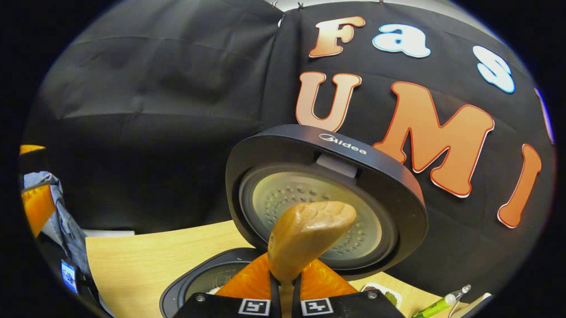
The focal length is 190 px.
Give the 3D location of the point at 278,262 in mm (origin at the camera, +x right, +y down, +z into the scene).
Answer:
(-3, 65, 84)

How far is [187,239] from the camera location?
39.2 centimetres

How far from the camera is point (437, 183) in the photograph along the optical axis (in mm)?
382

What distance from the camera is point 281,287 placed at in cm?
8.2

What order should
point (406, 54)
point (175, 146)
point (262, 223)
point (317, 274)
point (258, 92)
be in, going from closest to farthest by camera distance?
point (317, 274) < point (262, 223) < point (406, 54) < point (175, 146) < point (258, 92)

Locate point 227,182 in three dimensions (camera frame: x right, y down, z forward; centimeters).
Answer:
(-5.8, 2.8, 18.2)

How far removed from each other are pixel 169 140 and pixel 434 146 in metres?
1.025

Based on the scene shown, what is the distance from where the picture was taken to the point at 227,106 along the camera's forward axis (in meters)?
0.838

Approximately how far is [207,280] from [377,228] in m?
0.254

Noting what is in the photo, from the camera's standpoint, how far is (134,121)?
570 mm

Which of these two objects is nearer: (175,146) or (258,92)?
(175,146)

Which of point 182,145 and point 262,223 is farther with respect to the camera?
point 182,145

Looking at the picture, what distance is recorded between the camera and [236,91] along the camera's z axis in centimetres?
83.5

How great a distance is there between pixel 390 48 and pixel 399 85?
0.557 ft

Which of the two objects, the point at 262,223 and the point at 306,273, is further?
the point at 262,223

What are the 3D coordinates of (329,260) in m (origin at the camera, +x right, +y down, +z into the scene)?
(0.060, 0.145, 0.189)

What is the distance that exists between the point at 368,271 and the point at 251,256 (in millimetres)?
186

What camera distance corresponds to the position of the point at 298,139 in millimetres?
117

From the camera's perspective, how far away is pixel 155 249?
309 mm

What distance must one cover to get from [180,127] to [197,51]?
0.432 m

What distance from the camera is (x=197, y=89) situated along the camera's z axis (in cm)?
72.8

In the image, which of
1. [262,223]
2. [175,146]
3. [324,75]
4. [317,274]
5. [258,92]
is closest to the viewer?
[317,274]

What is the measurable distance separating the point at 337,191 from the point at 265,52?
38.13 inches
